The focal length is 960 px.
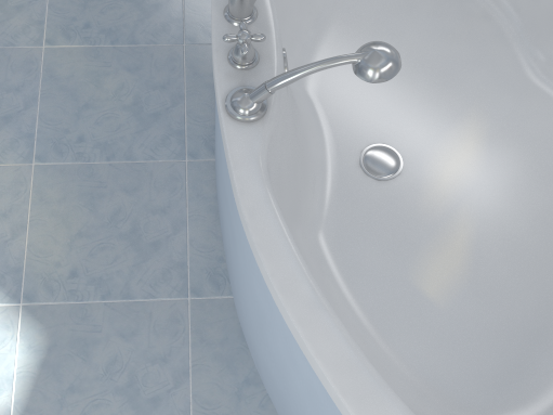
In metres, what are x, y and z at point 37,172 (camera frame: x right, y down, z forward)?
(-0.52, -0.08, 2.08)

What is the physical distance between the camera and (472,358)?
1.90 meters

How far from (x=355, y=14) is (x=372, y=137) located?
0.37 metres

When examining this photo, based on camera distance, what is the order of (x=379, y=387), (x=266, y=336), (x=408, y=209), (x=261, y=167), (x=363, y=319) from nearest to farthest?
(x=379, y=387)
(x=261, y=167)
(x=266, y=336)
(x=363, y=319)
(x=408, y=209)

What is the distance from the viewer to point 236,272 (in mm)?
1830

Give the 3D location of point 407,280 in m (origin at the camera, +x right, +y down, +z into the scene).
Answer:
(0.27, 0.15, 1.97)

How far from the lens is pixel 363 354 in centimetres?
143

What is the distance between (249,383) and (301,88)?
0.71 metres

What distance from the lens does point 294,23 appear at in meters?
2.24

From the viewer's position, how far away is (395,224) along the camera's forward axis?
2.04 m

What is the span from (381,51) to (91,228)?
0.79 meters

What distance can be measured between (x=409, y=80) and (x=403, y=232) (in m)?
0.41

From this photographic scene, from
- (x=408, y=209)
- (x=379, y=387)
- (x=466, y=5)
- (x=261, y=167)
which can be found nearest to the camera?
(x=379, y=387)

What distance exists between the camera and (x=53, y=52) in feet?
7.37

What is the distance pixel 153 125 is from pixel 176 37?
0.26 meters

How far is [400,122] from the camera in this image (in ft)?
7.13

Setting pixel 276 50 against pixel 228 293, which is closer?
pixel 276 50

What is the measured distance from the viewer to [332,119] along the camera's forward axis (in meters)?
2.17

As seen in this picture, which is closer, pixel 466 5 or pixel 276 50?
pixel 276 50

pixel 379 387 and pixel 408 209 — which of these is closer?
pixel 379 387

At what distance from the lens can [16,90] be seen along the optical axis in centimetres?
218

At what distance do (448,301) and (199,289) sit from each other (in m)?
0.50

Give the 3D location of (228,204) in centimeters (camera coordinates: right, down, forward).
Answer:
(-9, -1, 179)
